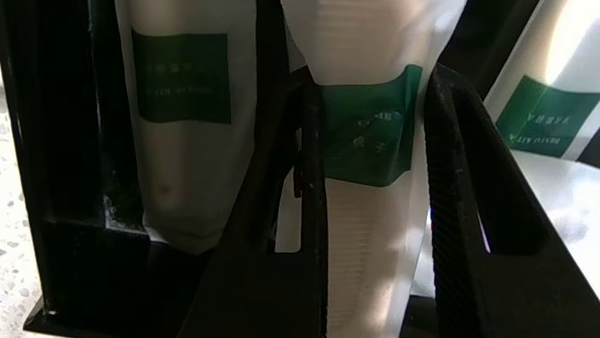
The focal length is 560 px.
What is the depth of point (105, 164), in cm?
18.1
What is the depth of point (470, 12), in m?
0.151
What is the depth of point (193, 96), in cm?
15.6
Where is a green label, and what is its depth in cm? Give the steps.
Pixel: (366, 108)
Opposite edges: (371, 84), (375, 185)
Apparent size = √((375 − 371)² + (185 − 84)²) = 101 px
Real size ≈ 2.4 cm
Distance = focal length × real size ÷ apparent size = 560 × 2.4 ÷ 101 = 13.3 cm
